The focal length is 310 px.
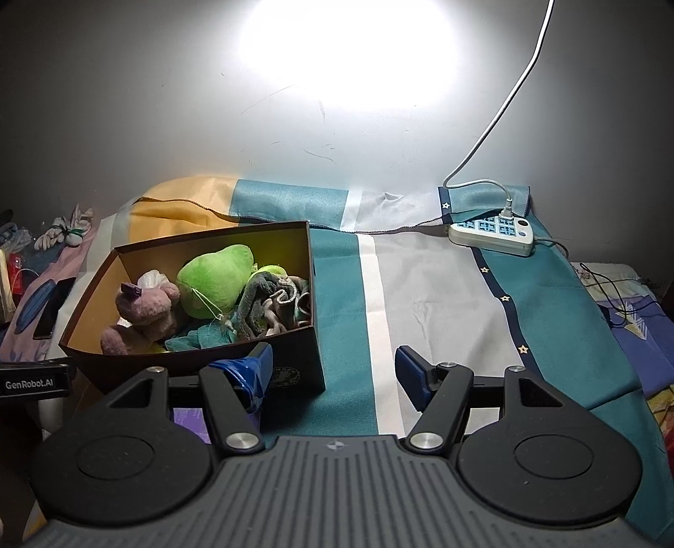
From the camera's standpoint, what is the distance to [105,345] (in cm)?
24.8

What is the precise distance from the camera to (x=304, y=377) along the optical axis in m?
0.321

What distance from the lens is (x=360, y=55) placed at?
0.478 m

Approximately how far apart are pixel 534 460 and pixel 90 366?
40.3cm

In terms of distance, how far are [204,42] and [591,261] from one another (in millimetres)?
1139

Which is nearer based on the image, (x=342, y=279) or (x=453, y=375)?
(x=453, y=375)

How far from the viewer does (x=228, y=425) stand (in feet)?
0.203

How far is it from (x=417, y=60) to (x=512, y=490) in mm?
630

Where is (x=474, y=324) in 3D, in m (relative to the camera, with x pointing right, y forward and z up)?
(0.189, 0.400, -0.070)

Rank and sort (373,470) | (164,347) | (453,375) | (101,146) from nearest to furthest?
1. (373,470)
2. (453,375)
3. (164,347)
4. (101,146)

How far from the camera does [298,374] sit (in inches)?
12.41

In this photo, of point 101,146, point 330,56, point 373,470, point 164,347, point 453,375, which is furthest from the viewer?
point 101,146

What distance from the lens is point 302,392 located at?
13.30 inches

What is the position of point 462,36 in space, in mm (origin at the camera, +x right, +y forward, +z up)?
(237, 433, 451)

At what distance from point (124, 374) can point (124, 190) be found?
57.7 centimetres

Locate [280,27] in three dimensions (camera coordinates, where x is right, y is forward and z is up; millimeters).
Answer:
(-106, 442, 455)

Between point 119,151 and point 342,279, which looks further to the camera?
point 119,151

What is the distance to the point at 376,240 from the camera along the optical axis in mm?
567

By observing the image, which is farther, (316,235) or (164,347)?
(316,235)

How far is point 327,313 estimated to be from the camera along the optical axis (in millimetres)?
444

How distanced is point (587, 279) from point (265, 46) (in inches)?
35.79

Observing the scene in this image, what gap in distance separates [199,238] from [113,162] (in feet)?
1.480

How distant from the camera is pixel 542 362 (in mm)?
341
